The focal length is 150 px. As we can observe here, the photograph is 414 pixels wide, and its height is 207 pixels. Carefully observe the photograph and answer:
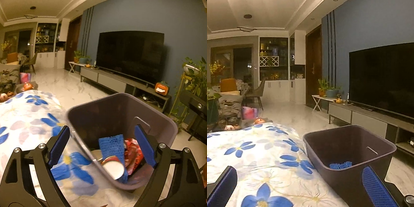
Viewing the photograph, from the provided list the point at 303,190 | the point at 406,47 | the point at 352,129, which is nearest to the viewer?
the point at 303,190

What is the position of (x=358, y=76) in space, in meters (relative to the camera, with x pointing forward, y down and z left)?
(2.283, -0.437, -0.743)

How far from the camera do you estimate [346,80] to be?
2865mm

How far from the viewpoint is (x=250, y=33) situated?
4.555 m

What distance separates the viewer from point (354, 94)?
2.411 metres

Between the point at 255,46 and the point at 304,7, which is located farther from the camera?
the point at 255,46

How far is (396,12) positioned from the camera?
61.11 inches

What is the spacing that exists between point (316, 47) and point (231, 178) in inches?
169.98

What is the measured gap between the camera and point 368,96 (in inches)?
83.10

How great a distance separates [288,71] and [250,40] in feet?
5.825

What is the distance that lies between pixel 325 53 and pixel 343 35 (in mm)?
796

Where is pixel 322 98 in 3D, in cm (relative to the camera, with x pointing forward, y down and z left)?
(298.2, -10.8, -23.5)

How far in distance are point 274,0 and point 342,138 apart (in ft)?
11.419

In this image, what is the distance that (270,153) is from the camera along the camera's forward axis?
1.275ft

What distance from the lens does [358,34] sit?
2.371m

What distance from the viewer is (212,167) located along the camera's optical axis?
0.295 meters

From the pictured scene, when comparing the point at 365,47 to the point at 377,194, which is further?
the point at 365,47

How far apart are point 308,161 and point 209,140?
1.284 ft

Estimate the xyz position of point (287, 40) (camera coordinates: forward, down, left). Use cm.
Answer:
(510.9, -228.5, 78.6)

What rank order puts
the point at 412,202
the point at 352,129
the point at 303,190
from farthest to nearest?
1. the point at 352,129
2. the point at 303,190
3. the point at 412,202

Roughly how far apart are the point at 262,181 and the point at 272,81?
5.063 m

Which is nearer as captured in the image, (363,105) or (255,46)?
(363,105)

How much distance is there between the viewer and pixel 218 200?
66 millimetres
